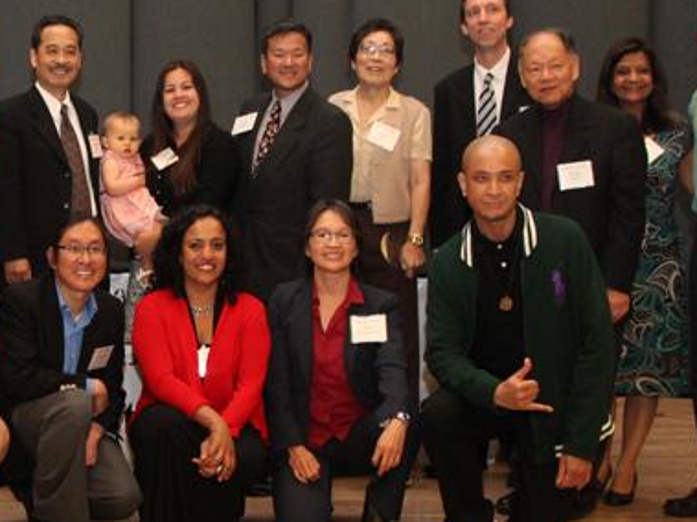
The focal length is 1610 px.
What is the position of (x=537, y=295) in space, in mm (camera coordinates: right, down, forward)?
(413, 75, 3695)

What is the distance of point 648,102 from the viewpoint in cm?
455

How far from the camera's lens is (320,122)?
4.38 m

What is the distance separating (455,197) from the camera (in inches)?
182

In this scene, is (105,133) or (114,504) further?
(105,133)

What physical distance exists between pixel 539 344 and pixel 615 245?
1.95 feet

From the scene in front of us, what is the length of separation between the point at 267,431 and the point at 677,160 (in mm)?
1360

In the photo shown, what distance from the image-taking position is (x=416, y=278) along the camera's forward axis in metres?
4.58

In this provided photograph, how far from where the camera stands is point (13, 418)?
12.0 ft

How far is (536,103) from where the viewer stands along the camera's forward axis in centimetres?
437

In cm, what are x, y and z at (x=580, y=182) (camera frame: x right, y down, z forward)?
(57, -20, 417)

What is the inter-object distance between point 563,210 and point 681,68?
238 centimetres

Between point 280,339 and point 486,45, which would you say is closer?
point 280,339

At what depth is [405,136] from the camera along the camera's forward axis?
4.53 meters

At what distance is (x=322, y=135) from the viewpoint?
436 cm

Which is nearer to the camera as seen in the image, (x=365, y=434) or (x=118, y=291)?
(x=365, y=434)

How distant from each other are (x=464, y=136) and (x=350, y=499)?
1076 mm

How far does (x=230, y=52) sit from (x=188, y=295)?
7.44ft

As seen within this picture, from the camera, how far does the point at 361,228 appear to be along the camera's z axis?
426 centimetres

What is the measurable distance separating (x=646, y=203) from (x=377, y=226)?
0.71 metres

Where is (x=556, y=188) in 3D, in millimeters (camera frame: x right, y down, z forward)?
(517, -184, 4218)
